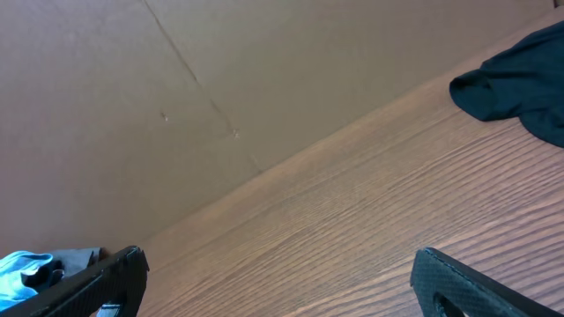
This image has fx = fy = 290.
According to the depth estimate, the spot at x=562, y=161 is 0.28 m from the camera.
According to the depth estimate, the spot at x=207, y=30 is 0.53 m from the camera.
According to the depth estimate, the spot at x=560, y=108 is 0.32 m from the camera.
